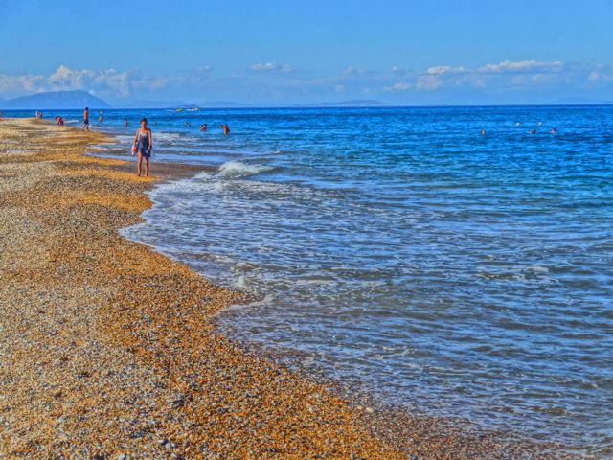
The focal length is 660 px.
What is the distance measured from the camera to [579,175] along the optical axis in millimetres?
29875

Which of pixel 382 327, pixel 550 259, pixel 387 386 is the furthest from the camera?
pixel 550 259

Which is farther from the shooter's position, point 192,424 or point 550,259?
point 550,259

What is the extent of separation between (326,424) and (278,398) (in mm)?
687

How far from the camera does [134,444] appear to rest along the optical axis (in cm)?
535

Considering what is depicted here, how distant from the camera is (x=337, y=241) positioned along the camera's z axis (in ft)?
47.5

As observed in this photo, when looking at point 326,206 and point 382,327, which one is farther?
point 326,206

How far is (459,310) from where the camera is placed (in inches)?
382

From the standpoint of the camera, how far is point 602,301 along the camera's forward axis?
10164 millimetres

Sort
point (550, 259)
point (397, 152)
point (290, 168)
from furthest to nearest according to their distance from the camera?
point (397, 152)
point (290, 168)
point (550, 259)

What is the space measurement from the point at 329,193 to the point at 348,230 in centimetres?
725

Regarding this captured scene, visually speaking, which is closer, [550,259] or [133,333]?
[133,333]

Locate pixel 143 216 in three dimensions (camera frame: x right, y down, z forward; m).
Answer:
(-4.31, -0.37, 17.31)

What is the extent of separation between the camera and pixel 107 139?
51625 millimetres

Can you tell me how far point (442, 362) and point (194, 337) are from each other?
3065 millimetres

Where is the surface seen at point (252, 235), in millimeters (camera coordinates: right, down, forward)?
(-1245, 121, 15102)

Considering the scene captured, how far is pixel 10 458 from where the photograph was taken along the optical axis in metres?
5.04

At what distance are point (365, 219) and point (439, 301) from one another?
7568 millimetres

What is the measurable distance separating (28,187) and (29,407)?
54.2 ft

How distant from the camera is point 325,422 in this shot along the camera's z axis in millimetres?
6184

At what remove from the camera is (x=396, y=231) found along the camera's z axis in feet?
52.0

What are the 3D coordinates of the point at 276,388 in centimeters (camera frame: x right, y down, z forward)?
(-32, 166, 687)

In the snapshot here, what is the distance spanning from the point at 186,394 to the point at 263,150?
3889 cm
